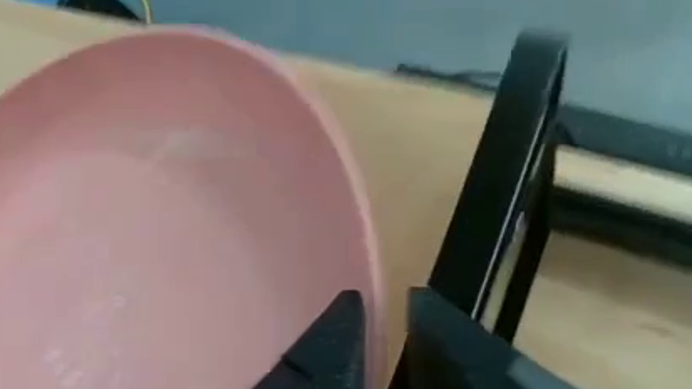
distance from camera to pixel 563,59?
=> 12.9 centimetres
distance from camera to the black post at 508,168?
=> 12.0 centimetres
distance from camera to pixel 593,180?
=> 27.2 centimetres
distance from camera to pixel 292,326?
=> 14.8 centimetres
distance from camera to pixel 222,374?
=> 15.3 centimetres
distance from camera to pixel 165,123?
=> 17.7 centimetres
